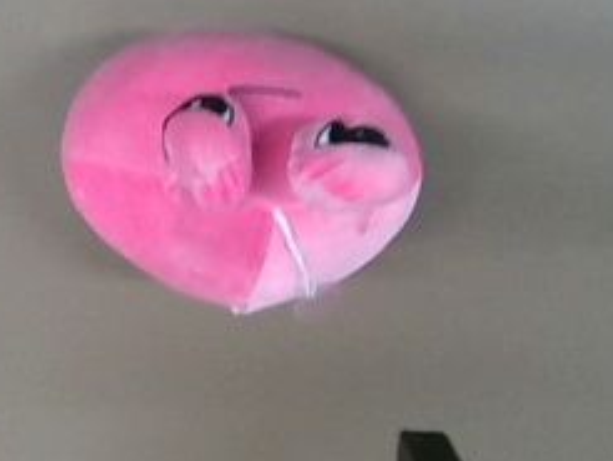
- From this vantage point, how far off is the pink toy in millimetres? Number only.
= 456
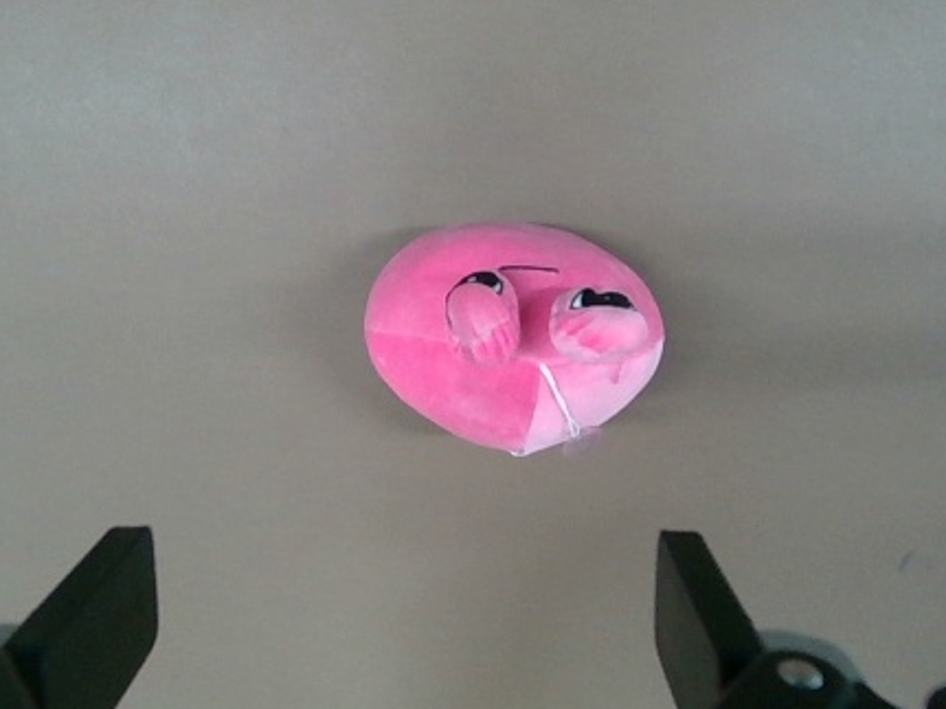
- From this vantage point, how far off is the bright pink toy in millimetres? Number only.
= 510
